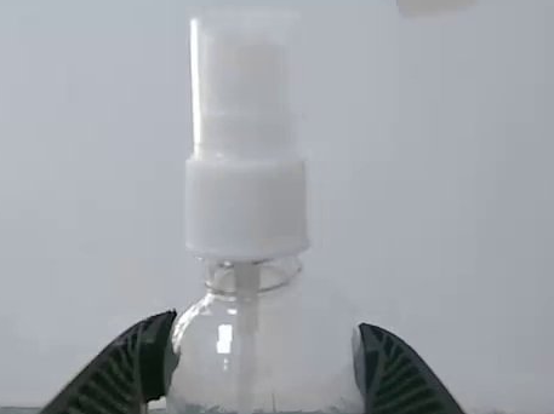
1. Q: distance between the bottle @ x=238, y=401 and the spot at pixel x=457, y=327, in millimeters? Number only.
437
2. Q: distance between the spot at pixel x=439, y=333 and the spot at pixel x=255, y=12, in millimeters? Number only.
341
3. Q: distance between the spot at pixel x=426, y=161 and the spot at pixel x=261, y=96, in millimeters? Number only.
411
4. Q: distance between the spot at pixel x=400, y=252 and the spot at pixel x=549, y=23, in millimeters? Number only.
221
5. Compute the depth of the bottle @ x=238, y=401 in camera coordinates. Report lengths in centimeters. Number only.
10.4
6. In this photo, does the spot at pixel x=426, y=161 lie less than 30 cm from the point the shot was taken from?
no
